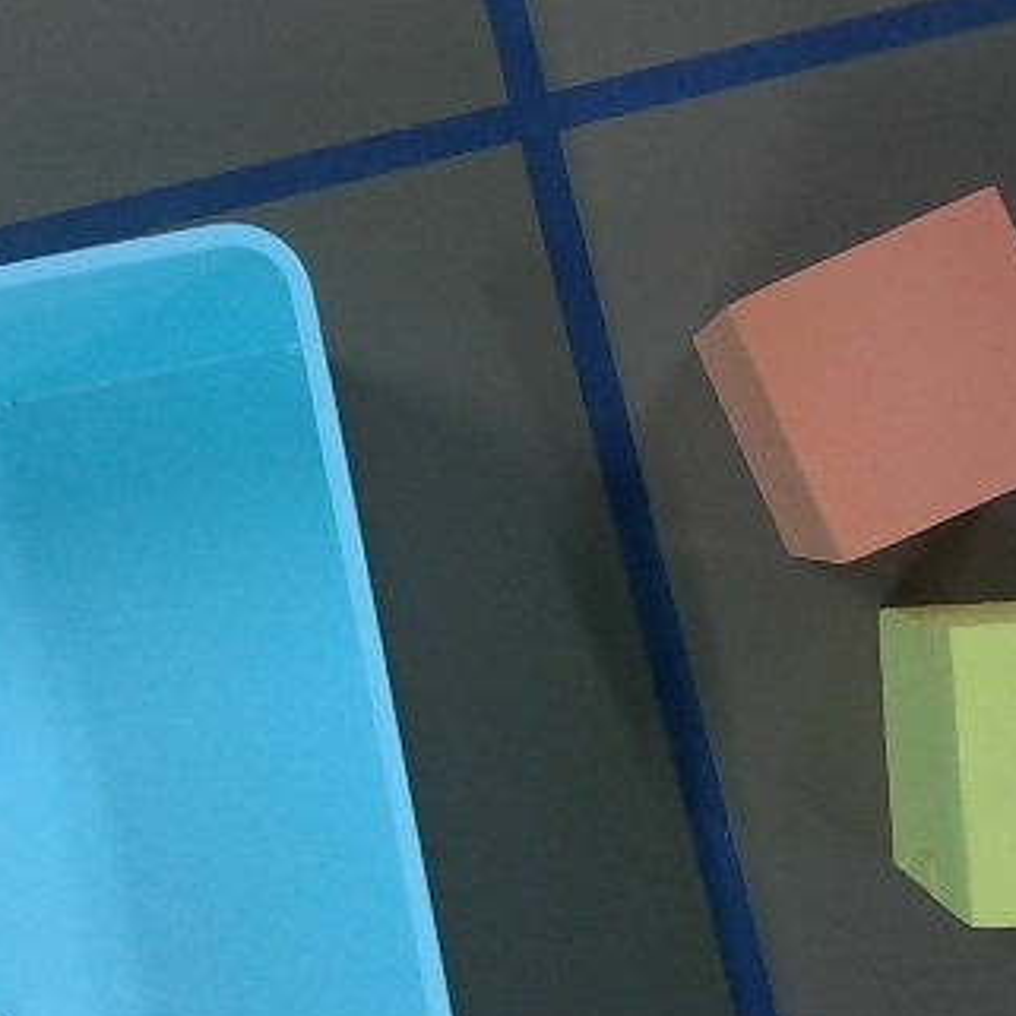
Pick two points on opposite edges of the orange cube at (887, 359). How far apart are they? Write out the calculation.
Actual size ≈ 6.1 cm
Endpoints: (840, 254), (958, 514)
Size in pixels = √((958 − 840)² + (514 − 254)²) = 286 px
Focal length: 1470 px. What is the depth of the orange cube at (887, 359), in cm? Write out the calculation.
Distance from the camera = focal length × actual size / size in pixels = 1470 × 6.1 / 286 = 31.4 cm
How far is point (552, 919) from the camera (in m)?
0.372
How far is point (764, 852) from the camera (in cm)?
37.1
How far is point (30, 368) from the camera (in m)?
0.345
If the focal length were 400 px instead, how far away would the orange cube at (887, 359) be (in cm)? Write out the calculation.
Distance from the camera = focal length × actual size / size in pixels = 400 × 6.1 / 286 = 8.5 cm
